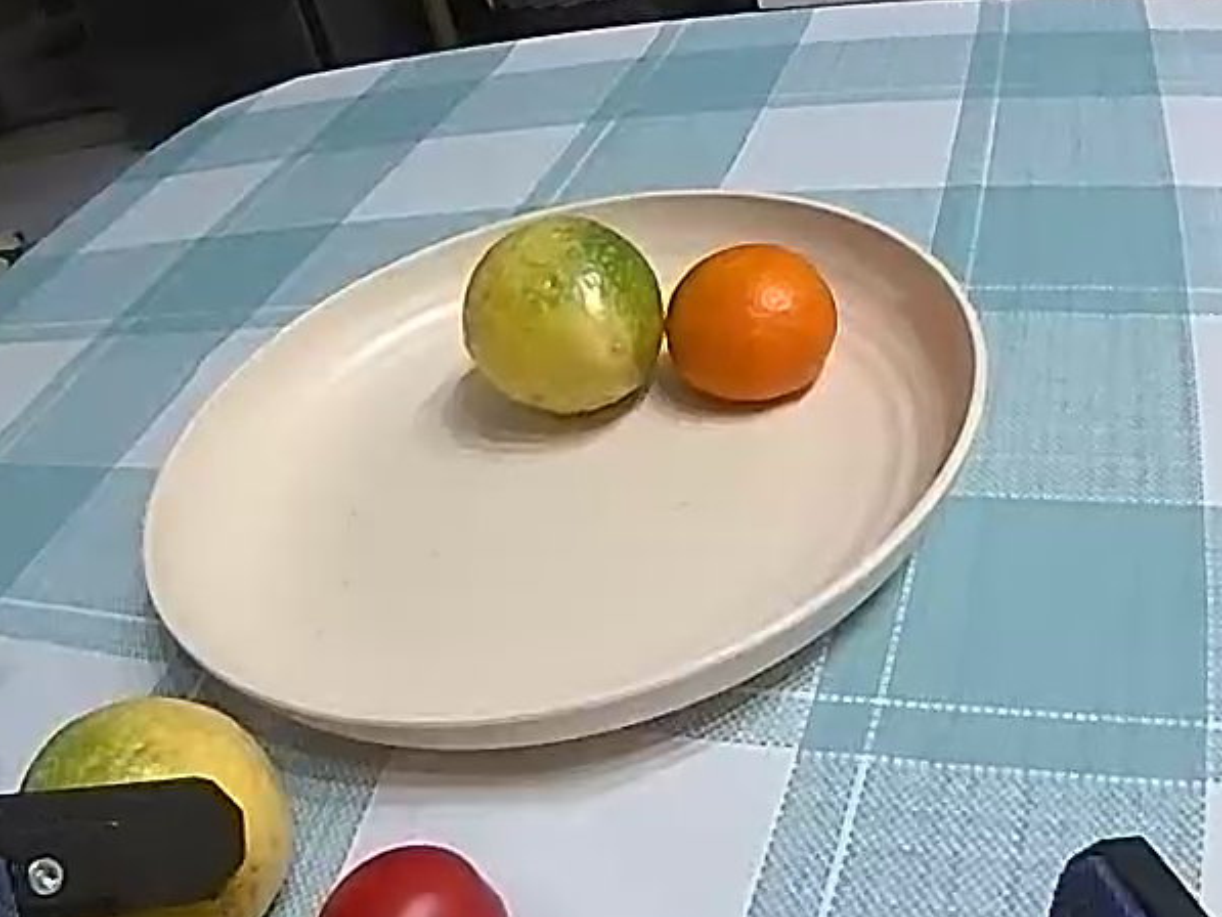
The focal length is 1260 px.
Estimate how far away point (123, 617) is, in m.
0.31
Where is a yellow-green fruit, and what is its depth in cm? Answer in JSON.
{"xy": [561, 316], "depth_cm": 28.5}
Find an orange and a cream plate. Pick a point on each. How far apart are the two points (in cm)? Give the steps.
Orange: pixel (752, 322), depth ≈ 28.1 cm
Cream plate: pixel (394, 608), depth ≈ 27.6 cm
Offset across the image ≈ 10.3 cm
Depth offset = 28.1 − 27.6 = 0.5 cm
Straight-line distance = √(offset across the image² + depth offset²) = √(10.3² + 0.5²) = 10.3 cm
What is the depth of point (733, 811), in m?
0.21
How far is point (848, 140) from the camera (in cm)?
41.3
